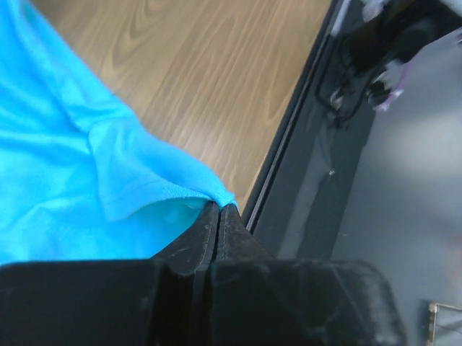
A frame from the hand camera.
1. fingertips to the cloth at (94, 189), forward component along the tool axis only? Tell me briefly.
Roughly 5.9 centimetres ahead of the tips.
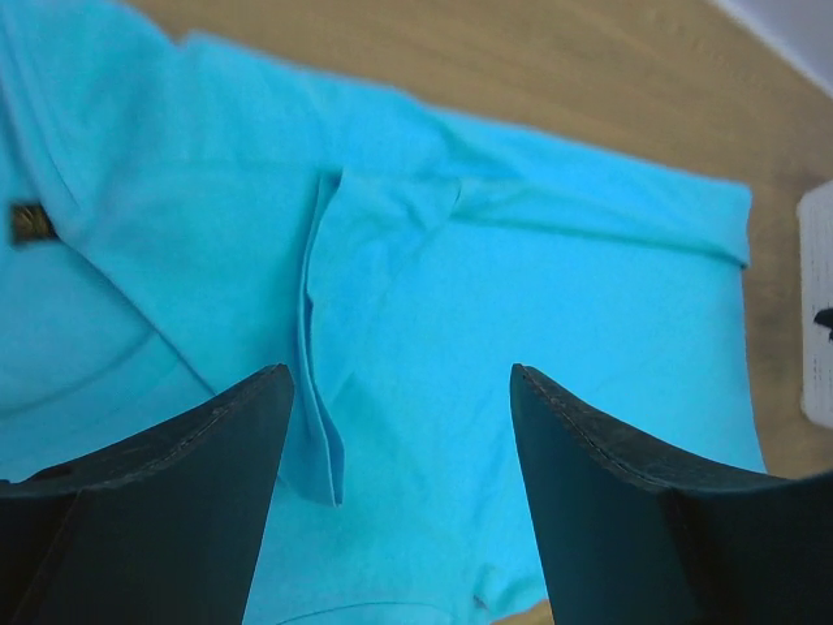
2. fingertips to the cloth at (255, 211), forward component along the tool axis only? Tell me briefly.
Roughly 10.7 centimetres ahead of the tips.
